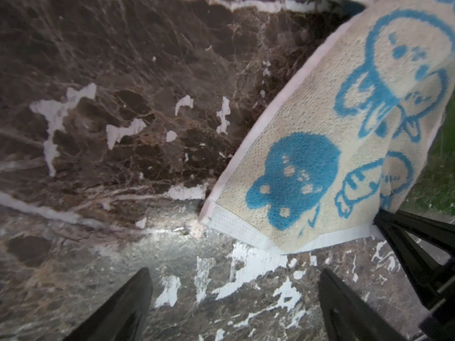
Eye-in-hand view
Query: Advance the TCP 30 millimeters along its approach direction: would it remain short of the blue rabbit towel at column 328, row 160? (Y/N)
Result: Y.
Query: Work out how much the end effector should move sideways and vertically to point at the blue rabbit towel. Reply in plain English.
Result: Needs 61 millimeters right and 40 millimeters up to point at the blue rabbit towel.
